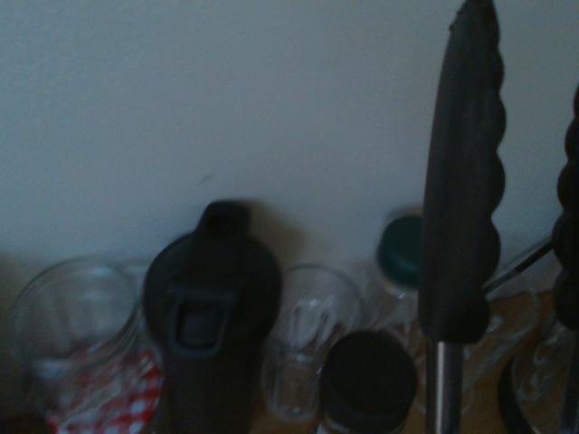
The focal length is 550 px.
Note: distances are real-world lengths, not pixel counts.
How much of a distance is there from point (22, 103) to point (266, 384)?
1.045 feet

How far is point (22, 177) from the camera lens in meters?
0.362

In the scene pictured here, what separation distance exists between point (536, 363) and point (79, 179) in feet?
1.452

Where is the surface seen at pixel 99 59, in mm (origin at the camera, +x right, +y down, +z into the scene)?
(-108, -91, 316)

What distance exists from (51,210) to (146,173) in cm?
7.2

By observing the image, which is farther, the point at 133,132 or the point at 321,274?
the point at 321,274

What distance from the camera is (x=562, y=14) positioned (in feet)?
1.245

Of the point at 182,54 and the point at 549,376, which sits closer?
the point at 182,54

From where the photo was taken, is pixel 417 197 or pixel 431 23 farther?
pixel 417 197

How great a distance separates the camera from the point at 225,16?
314 millimetres

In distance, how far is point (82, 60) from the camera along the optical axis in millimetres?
314

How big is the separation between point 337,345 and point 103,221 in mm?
193

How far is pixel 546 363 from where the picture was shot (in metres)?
0.529

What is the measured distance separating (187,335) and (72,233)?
127mm

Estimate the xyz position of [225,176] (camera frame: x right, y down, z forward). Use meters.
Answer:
(-0.046, -0.031, 0.401)

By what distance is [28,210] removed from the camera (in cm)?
38.2

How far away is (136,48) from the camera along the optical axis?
316 millimetres

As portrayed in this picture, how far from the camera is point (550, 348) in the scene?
0.534 meters

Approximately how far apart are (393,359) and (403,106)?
182 millimetres

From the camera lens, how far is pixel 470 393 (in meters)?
0.558

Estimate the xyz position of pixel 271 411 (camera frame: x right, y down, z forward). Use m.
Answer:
(-0.016, 0.181, 0.514)
